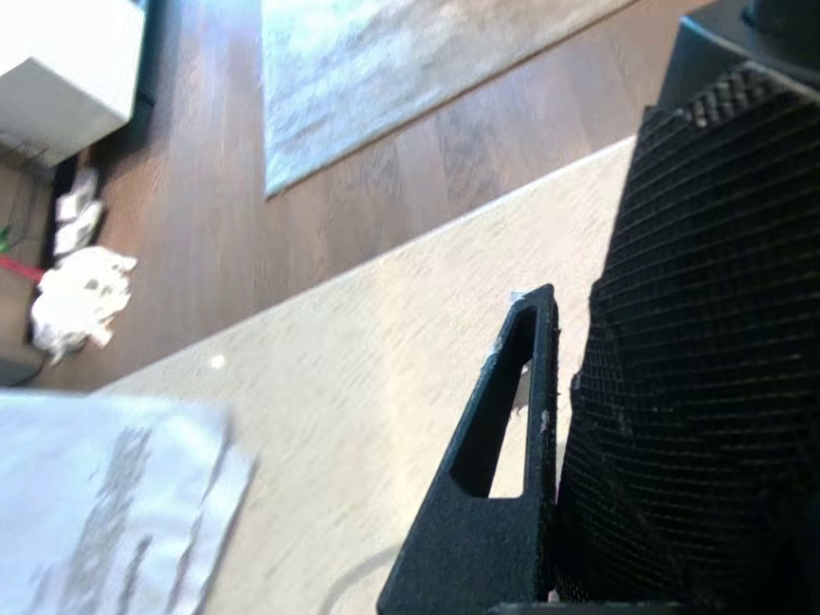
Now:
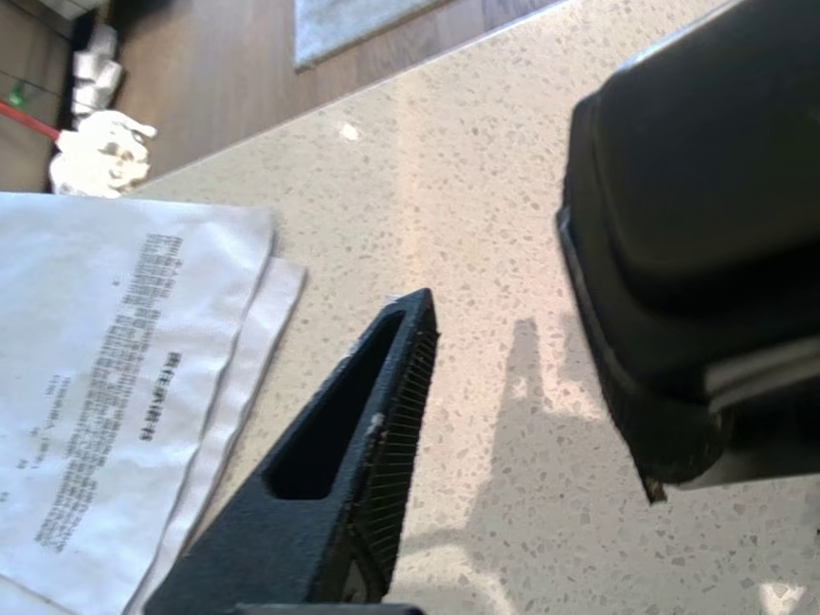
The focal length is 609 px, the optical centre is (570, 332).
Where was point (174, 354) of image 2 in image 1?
[146, 537]
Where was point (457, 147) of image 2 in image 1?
[372, 348]
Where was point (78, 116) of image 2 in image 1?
[60, 255]
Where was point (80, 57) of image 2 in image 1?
[62, 200]
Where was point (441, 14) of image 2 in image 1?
[399, 137]
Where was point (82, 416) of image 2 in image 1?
[64, 599]
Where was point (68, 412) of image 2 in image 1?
[51, 597]
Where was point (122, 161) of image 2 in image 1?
[103, 295]
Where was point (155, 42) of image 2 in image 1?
[134, 179]
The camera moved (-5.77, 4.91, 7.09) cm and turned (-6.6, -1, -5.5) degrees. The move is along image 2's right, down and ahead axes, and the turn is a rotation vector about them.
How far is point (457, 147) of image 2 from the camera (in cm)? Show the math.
Match in image 1: (372, 348)
Lens distortion: small
Corrected for the turn = (372, 348) rotated by (6.6, 1, 5.5) degrees = (385, 259)
Parallax in y = 259 - 147 = 112 px
Pixels from centre = 259 - 332 = -73 px
Depth = (focal length · move down - pixels from centre · move ahead) / parallax = (609 · 4.91 - (-73) · 7.09) / 112 = (2990.19 - (-517.57)) / 112 = 3507.76 / 112 = 31.3 cm
